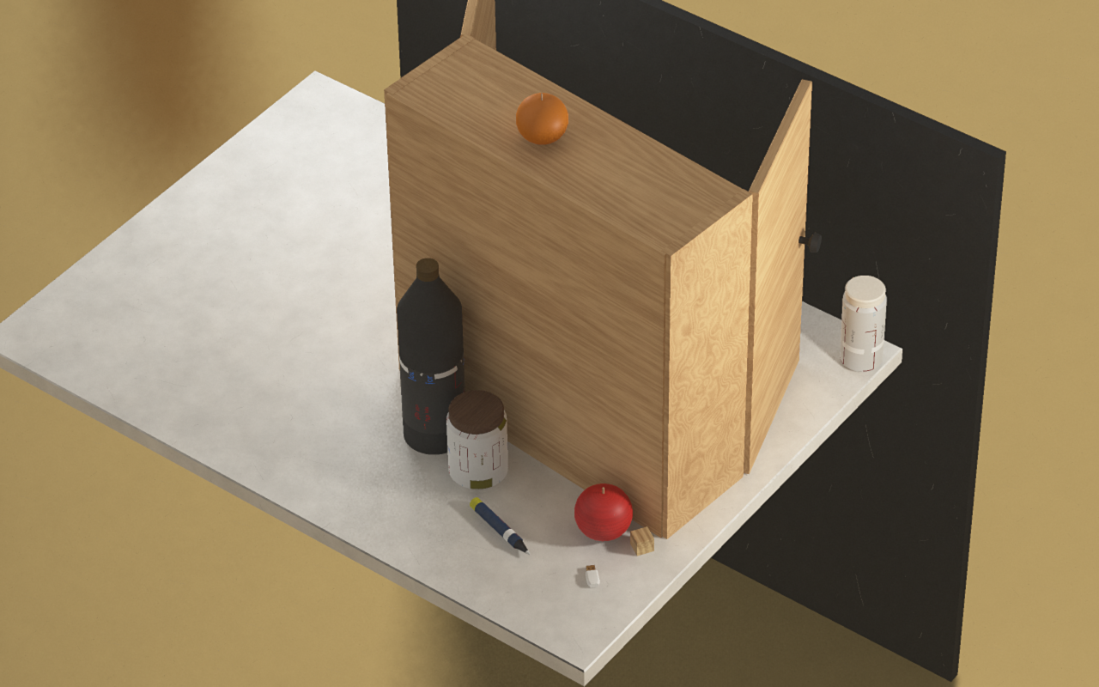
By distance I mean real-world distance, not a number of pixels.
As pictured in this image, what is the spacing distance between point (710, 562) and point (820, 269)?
766 mm

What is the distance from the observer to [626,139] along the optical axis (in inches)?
191.10

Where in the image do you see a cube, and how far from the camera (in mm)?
(641,541), 4995 mm

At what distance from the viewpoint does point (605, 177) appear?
4.799 m

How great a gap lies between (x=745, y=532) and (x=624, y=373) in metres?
1.307

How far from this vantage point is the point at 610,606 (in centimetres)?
494.2

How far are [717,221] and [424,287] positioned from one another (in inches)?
18.15

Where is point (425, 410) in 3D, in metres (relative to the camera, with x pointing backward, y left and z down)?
(-5.099, 0.169, 0.091)

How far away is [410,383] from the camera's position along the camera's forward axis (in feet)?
16.657

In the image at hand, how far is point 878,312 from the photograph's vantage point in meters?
5.190

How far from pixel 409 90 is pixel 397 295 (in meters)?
0.360

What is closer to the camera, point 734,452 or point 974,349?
point 734,452

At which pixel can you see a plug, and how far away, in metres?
[592, 576], 4.969 metres

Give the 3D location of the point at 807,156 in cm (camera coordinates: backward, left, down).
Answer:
(-502.0, -34.7, -25.1)

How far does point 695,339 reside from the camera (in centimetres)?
483.4

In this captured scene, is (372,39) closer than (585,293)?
No

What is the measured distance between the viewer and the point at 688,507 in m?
5.036

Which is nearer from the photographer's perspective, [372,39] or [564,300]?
[564,300]

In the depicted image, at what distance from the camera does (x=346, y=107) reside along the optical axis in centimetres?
571.3
